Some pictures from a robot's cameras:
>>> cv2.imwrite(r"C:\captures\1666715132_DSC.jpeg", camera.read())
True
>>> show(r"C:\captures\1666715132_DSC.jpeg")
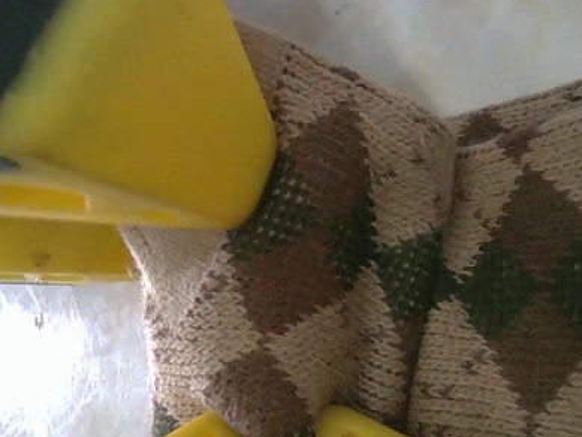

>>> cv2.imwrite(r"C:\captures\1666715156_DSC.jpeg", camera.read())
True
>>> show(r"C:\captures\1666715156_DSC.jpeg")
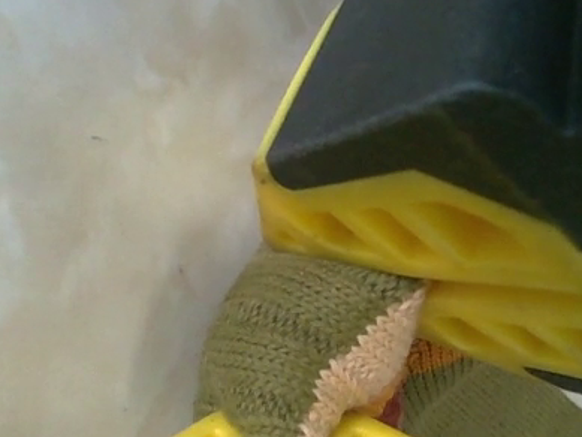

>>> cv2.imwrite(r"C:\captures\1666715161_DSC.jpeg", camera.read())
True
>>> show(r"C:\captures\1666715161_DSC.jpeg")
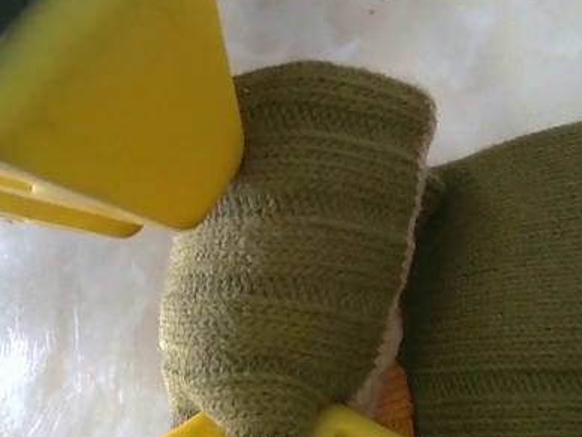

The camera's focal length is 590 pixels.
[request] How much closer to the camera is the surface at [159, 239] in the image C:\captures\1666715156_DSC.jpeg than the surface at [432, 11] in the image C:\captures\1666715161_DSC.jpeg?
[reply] 5.1 cm.
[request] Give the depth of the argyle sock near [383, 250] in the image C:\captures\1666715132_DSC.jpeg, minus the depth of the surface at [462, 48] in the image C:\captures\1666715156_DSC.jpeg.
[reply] 4.8 cm.
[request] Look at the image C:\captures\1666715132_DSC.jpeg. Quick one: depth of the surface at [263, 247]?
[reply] 8.3 cm.
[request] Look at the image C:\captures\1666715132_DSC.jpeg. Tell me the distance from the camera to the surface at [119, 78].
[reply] 5.4 cm.
